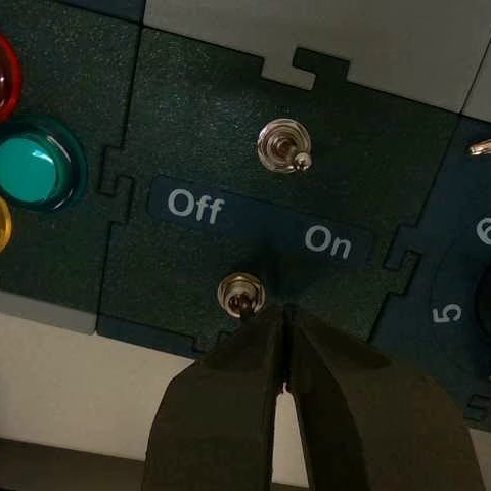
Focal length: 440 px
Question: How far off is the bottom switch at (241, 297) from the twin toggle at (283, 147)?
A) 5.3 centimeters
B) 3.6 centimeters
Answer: A

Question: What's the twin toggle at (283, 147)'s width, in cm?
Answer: 1.7 centimeters

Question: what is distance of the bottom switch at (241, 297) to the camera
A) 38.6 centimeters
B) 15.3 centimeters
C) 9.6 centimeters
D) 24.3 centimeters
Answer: B

